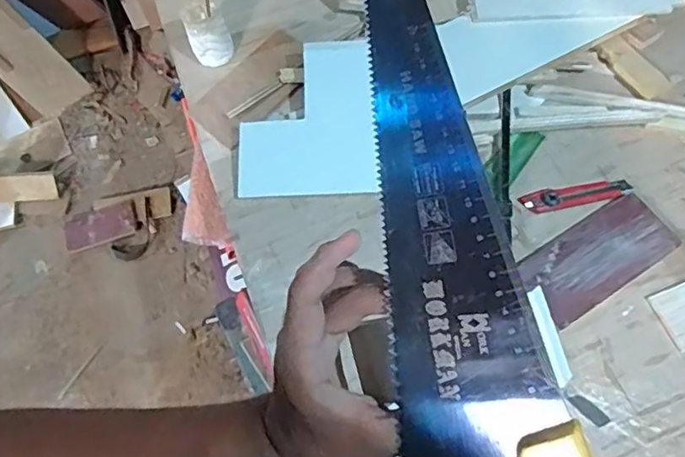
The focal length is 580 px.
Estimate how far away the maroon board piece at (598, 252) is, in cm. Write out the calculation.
Edge pixels: (528, 289), (647, 205)
Actual size across the view ~ 18.9 cm
Size in the image = sqrt((647 - 528)**2 + (289 - 205)**2) = 146 px
Distance from the camera = focal length * actual size / size in the image = 580 * 18.9 / 146 = 75.1 cm
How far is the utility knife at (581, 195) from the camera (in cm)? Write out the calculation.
Edge pixels: (519, 204), (632, 187)
Actual size across the view ~ 15.9 cm
Size in the image = sqrt((632 - 519)**2 + (204 - 187)**2) = 114 px
Distance from the camera = focal length * actual size / size in the image = 580 * 15.9 / 114 = 80.9 cm
